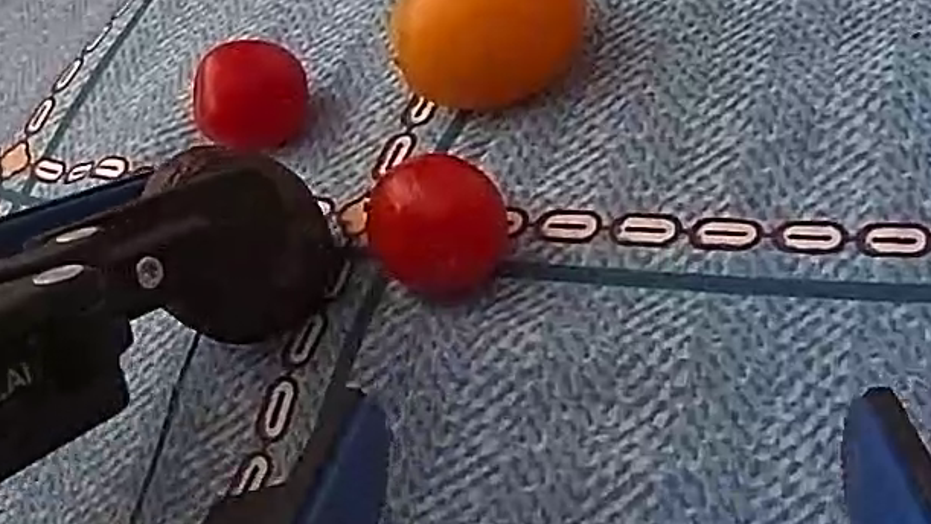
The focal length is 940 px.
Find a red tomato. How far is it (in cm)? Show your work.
Pixel: (435, 215)
Opposite edges: (372, 192), (500, 256)
Size in the image = √((500 - 372)² + (256 - 192)²) = 143 px
True size ≈ 2.7 cm
Distance = focal length · true size / size in the image = 940 · 2.7 / 143 = 17.7 cm
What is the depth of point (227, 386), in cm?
17.8
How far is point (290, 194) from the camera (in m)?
0.177
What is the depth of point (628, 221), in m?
0.184
